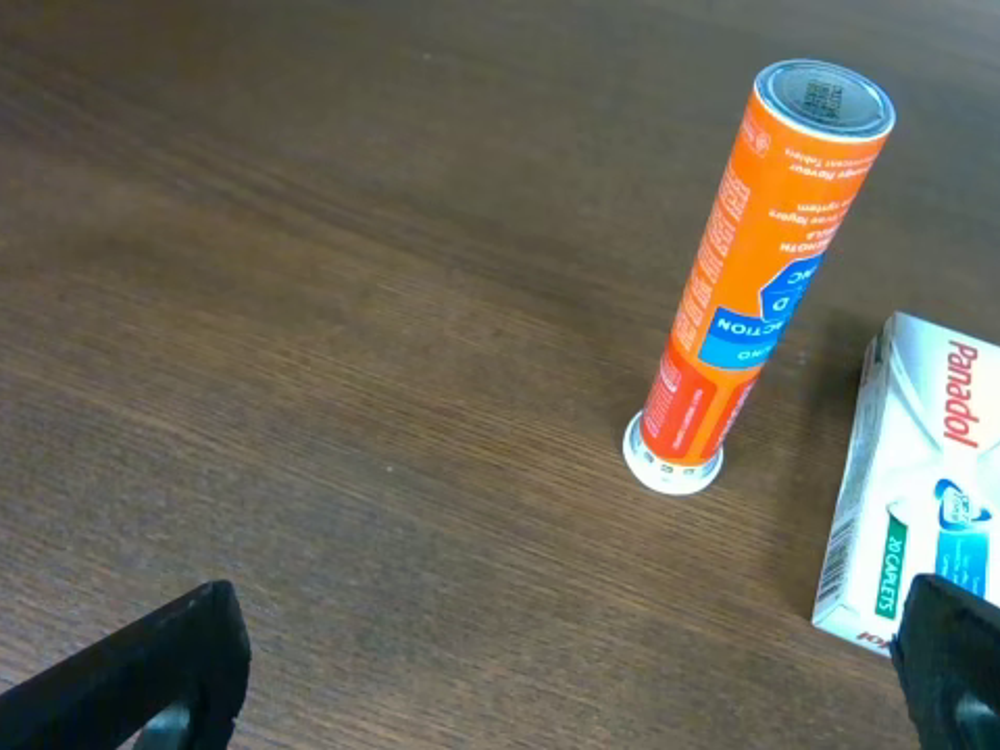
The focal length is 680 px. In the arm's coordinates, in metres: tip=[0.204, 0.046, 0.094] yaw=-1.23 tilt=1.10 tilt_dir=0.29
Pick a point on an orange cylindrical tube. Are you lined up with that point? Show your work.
Orange cylindrical tube: pixel (819, 115)
Where the gripper would land, going straight down: (532, 739)
Error right in the image ≈ 0.044 m
Error up in the image ≈ 0.088 m
Image right, in the arm's axes = (cos(yaw), sin(yaw)) = (cos(-1.23), sin(-1.23)) = (0.334, -0.942)
Image up, in the arm's axes = (-sin(yaw), cos(yaw)) = (0.942, 0.334)
Move = error right × image right + error up × image up = 0.044 × (0.334, -0.942) + 0.088 × (0.942, 0.334) = (0.098, -0.012) m
New position = tip + move = (0.204, 0.046) + (0.098, -0.012) = (0.302, 0.034) m
Distance to move = √(0.098² + (-0.012)²) = 0.099 m
Lined up (within 0.02 m)? 0.099 ≥ 0.02, so no
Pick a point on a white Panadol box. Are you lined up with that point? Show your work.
White Panadol box: pixel (932, 503)
Where the gripper would land, going straight down: (532, 739)
Error right in the image ≈ 0.118 m
Error up in the image ≈ 0.063 m
Image right, in the arm's axes = (cos(yaw), sin(yaw)) = (cos(-1.23), sin(-1.23)) = (0.334, -0.942)
Image up, in the arm's axes = (-sin(yaw), cos(yaw)) = (0.942, 0.334)
Move = error right × image right + error up × image up = 0.118 × (0.334, -0.942) + 0.063 × (0.942, 0.334) = (0.099, -0.090) m
New position = tip + move = (0.204, 0.046) + (0.099, -0.090) = (0.303, -0.044) m
Distance to move = √(0.099² + (-0.090)²) = 0.134 m
Lined up (within 0.02 m)? 0.134 ≥ 0.02, so no
